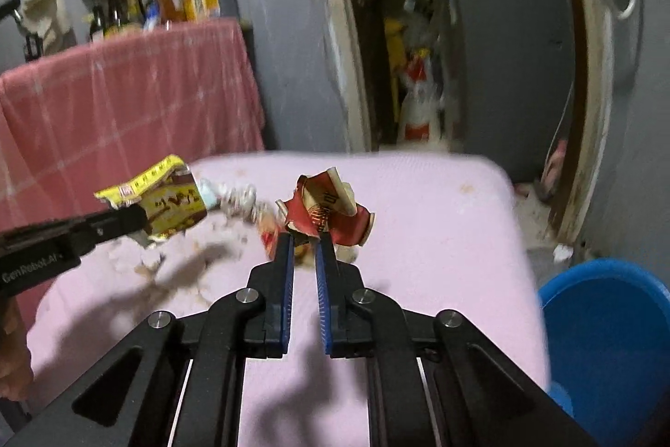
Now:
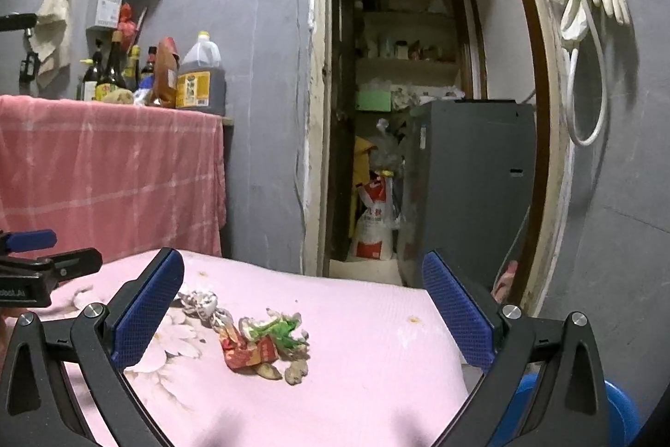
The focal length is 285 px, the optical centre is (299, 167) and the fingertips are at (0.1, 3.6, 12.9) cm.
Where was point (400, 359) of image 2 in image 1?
[458, 228]
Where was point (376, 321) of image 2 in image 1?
[427, 190]
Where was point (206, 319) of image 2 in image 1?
[247, 217]
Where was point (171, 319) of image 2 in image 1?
[212, 225]
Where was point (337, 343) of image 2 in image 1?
[392, 217]
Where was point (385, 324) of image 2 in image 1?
[437, 193]
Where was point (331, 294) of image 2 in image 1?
[377, 168]
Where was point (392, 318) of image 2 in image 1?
[444, 186]
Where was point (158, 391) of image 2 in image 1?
[197, 304]
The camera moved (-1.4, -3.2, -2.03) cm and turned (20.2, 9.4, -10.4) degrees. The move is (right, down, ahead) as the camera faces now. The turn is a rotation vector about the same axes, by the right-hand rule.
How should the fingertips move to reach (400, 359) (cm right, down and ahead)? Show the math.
In image 1: (458, 228)
Lens distortion: too large to triangulate
Depth by eye ≈ 19.6 cm
Right of the camera ≈ 8.9 cm
Down from the camera ≈ 16.8 cm
From the fingertips = (right, down, depth) − fingertips = (8.9, 16.8, 19.6) − (0.1, 3.6, 12.9) = (8.8, 13.2, 6.7) cm
Between the fingers? no
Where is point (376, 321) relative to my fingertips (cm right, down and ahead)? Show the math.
In image 1: (427, 190)
Lens distortion: too large to triangulate
Depth by eye ≈ 26.0 cm
Right of the camera ≈ 8.0 cm
Down from the camera ≈ 16.2 cm
From the fingertips = (right, down, depth) − fingertips = (8.0, 16.2, 26.0) − (0.1, 3.6, 12.9) = (7.9, 12.6, 13.1) cm
Between the fingers? no
